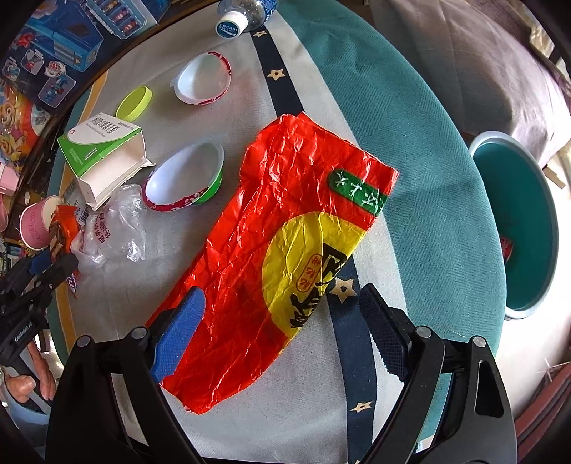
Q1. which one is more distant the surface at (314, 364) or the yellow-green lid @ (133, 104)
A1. yellow-green lid @ (133, 104)

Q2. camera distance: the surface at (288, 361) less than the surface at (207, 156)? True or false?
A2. True.

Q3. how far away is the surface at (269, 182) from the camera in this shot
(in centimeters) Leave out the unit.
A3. 12.3

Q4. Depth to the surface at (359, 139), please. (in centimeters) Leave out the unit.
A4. 13.3

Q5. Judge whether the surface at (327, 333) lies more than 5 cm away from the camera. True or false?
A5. True.

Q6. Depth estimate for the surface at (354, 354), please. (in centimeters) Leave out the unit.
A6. 11.2

